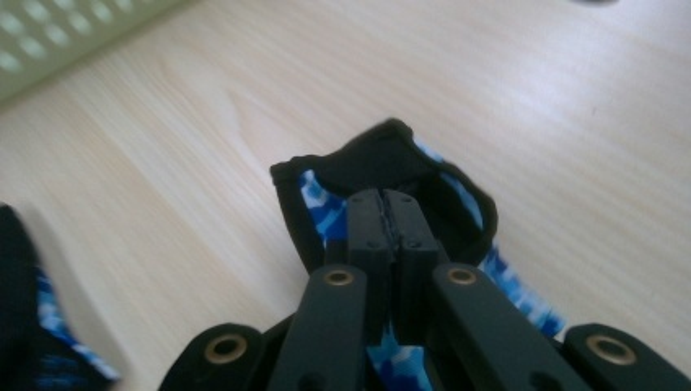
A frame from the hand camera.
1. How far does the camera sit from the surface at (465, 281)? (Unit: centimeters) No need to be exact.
Roughly 7 cm.
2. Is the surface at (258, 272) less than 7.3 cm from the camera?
nope
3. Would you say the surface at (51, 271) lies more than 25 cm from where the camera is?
nope
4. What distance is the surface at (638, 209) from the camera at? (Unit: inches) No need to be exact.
Estimated at 7 in.
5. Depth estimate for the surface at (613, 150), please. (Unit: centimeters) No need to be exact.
The camera is 19 cm from the surface at (613, 150).
